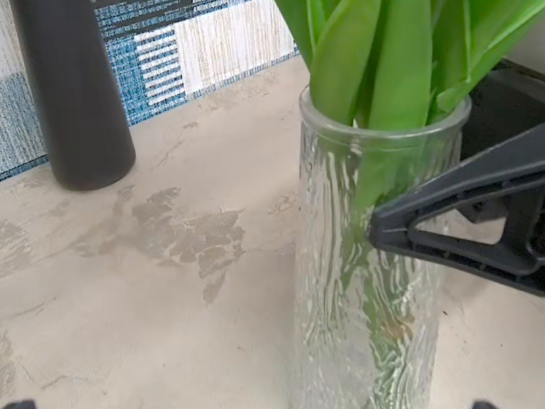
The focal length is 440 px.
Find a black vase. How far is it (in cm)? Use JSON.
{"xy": [81, 111], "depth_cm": 47.7}
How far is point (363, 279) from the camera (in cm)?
19.2
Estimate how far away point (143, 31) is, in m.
0.668
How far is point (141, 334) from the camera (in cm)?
34.7
